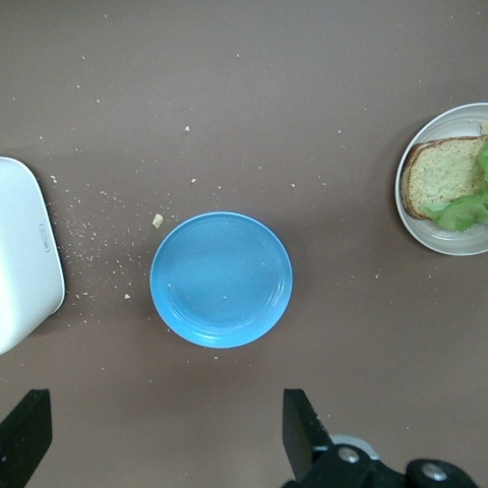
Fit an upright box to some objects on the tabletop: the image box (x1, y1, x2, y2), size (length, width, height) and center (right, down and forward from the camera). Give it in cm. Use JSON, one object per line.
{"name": "blue plate", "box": [150, 211, 293, 348], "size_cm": [19.2, 18.9, 1.9], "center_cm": [-3.3, 5.2, 56.1]}

